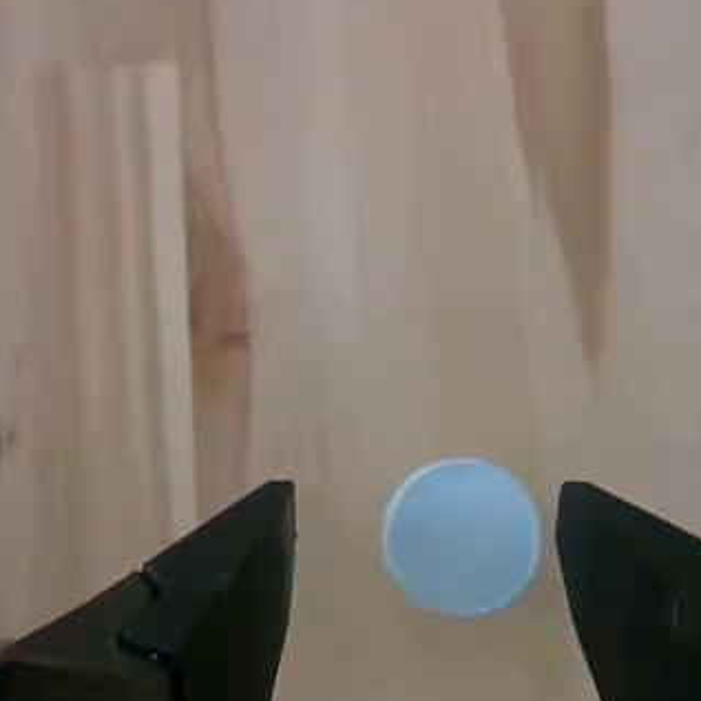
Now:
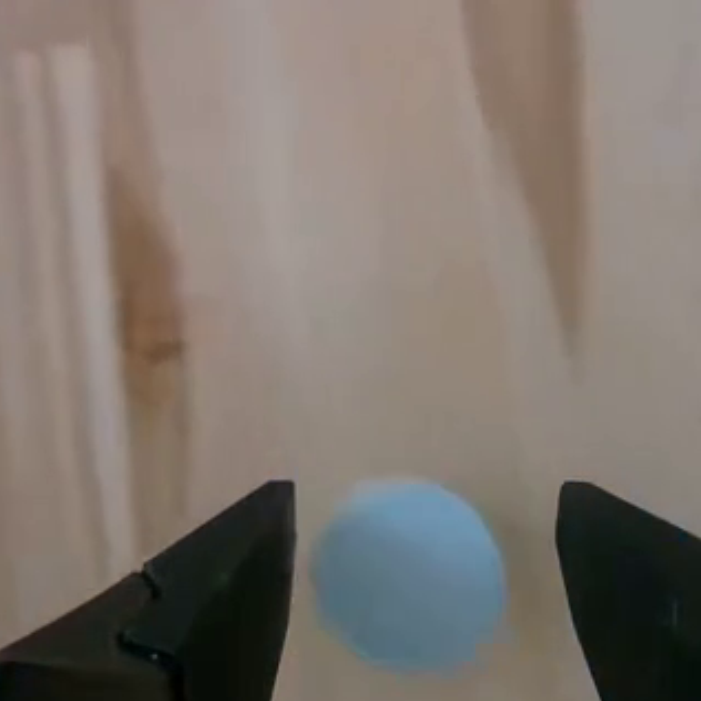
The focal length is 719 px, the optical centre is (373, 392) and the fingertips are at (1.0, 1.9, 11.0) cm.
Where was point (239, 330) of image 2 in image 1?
[298, 324]
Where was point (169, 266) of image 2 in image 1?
[238, 264]
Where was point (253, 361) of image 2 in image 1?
[309, 352]
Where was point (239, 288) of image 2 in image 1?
[300, 288]
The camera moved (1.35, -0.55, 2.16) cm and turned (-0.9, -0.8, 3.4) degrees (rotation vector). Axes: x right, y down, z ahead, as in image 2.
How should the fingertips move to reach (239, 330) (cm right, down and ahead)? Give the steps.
Same point in image 1: (298, 324)
Lens distortion: small
Without the rotation = (298, 324) rotated by (0.9, 0.8, -3.4) degrees = (304, 317)
Parallax in x = 304 - 239 = 65 px
Pixels from centre = 304 - 373 = -69 px
Depth = (focal length × move right - pixels from centre × move ahead) / parallax = (719 × 1.35 - (-69) × 2.16) / 65 = (970.65 - (-149.04)) / 65 = 1119.69 / 65 = 17.2 cm
Right of the camera = (x - centre x) × depth / focal length = (239 - 373) × 17.2 / 719 = -3.2 cm
Down from the camera = (y - centre y) × depth / focal length = (330 - 392) × 17.2 / 719 = -1.5 cm
Offset = (right, down, depth) - fingertips = (-3.2, -1.5, 17.2) - (1.0, 1.9, 11.0) = (-4.2, -3.4, 6.2) cm
Between the fingers? no
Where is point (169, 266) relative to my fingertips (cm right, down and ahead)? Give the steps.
Same point in image 1: (238, 264)
Lens distortion: small
Without the rotation = (238, 264) rotated by (0.9, 0.8, -3.4) degrees = (240, 261)
Parallax in x = 240 - 169 = 71 px
Pixels from centre = 240 - 373 = -133 px
Depth = (focal length × move right - pixels from centre × move ahead) / parallax = (719 × 1.35 - (-133) × 2.16) / 71 = (970.65 - (-287.28)) / 71 = 1257.93 / 71 = 17.7 cm
Right of the camera = (x - centre x) × depth / focal length = (169 - 373) × 17.7 / 719 = -5.0 cm
Down from the camera = (y - centre y) × depth / focal length = (266 - 392) × 17.7 / 719 = -3.1 cm
Offset = (right, down, depth) - fingertips = (-5.0, -3.1, 17.7) - (1.0, 1.9, 11.0) = (-6.0, -5.0, 6.7) cm
Between the fingers? no
